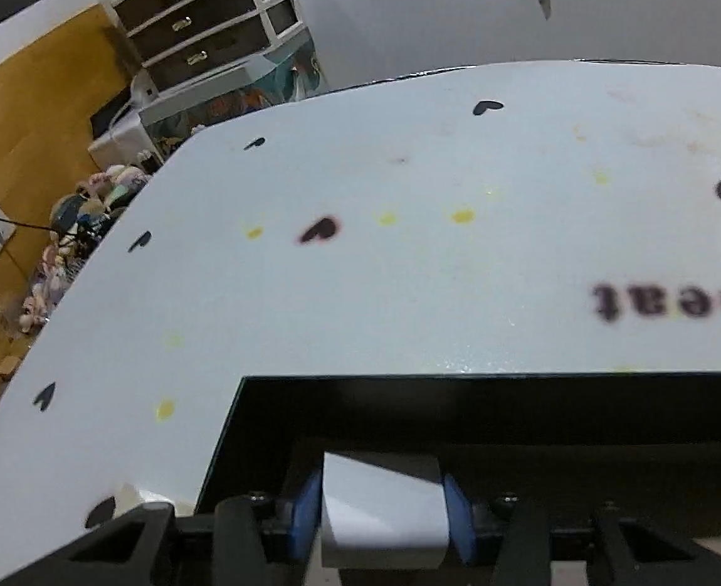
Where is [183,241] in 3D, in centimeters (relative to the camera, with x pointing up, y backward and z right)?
(4.8, -38.8, -15.5)

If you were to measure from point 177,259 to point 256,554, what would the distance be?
341 millimetres

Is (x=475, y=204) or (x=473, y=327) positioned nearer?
(x=473, y=327)

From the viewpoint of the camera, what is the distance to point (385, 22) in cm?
94.2

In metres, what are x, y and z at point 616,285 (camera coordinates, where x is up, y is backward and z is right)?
(0.007, -0.211, 0.129)

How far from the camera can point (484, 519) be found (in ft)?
0.285

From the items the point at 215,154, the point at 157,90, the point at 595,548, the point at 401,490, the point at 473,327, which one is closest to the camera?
the point at 595,548

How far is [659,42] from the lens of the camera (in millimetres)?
754

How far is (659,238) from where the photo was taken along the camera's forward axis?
223 mm

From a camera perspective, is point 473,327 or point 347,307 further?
point 347,307

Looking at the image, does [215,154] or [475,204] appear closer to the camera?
[475,204]

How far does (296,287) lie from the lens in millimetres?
289

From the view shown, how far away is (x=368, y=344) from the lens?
0.238 metres

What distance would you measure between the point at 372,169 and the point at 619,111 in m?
0.211

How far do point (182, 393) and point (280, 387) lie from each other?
0.138 metres

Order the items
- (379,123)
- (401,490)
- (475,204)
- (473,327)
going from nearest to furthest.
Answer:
1. (401,490)
2. (473,327)
3. (475,204)
4. (379,123)

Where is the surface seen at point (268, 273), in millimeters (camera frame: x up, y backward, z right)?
(14, -310, -61)

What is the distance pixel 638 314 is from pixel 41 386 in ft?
1.427

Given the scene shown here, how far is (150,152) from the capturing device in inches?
36.72

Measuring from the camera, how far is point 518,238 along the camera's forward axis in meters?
0.256

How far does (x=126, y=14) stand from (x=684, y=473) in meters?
1.158

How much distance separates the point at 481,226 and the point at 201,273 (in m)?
0.206

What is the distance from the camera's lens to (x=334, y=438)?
16.6cm
